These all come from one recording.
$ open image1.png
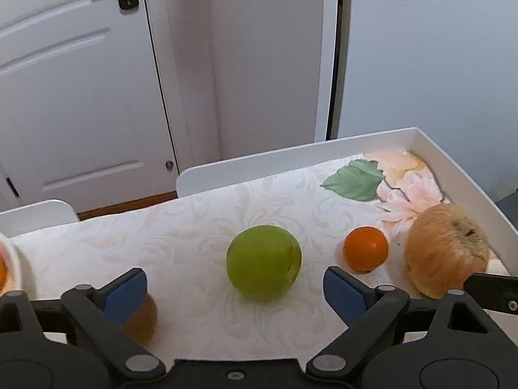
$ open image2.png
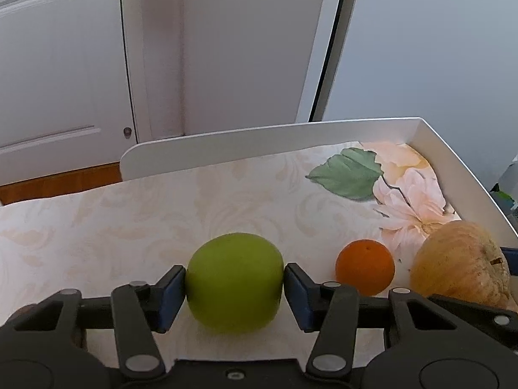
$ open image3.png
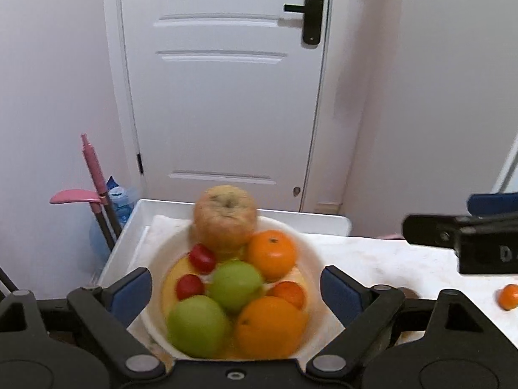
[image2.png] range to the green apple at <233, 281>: 129 mm
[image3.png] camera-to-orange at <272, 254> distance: 323 mm
